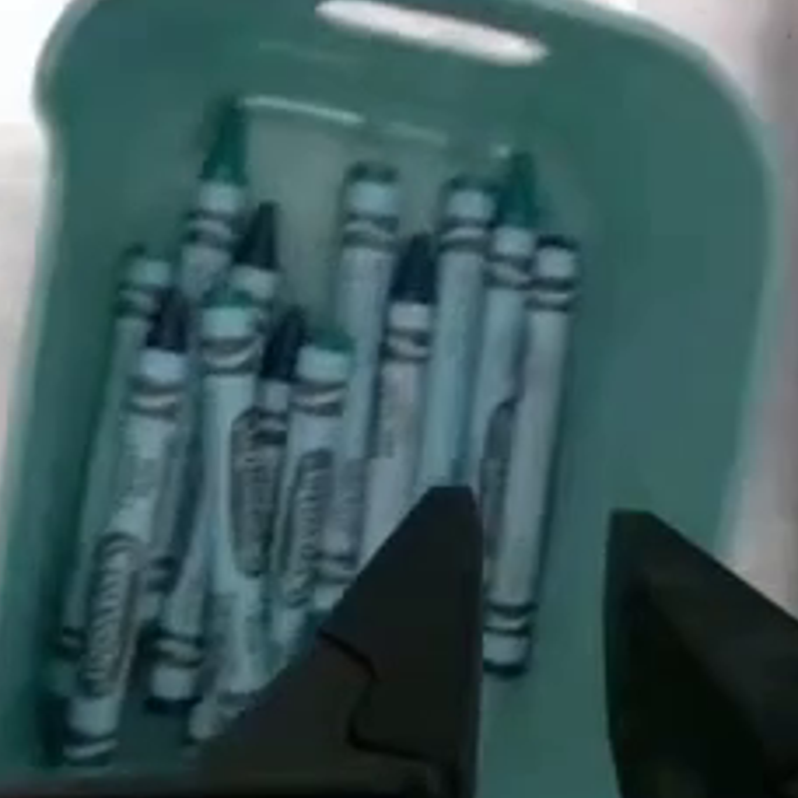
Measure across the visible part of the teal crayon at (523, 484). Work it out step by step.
Actual span: about 8.0 cm
Edge pixels: (500, 674), (555, 239)
Span in pixels = sqrt((555 - 500)^2 + (674 - 239)^2) = 438 px
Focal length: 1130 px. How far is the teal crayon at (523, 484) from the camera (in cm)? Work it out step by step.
Distance from the camera = focal length * actual span / span in pixels = 1130 * 8.0 / 438 = 20.6 cm
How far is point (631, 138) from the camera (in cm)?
18.0
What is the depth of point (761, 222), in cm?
16.5
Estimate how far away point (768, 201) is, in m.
0.162
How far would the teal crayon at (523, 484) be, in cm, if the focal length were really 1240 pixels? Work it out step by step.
Distance from the camera = focal length * actual span / span in pixels = 1240 * 8.0 / 438 = 22.6 cm
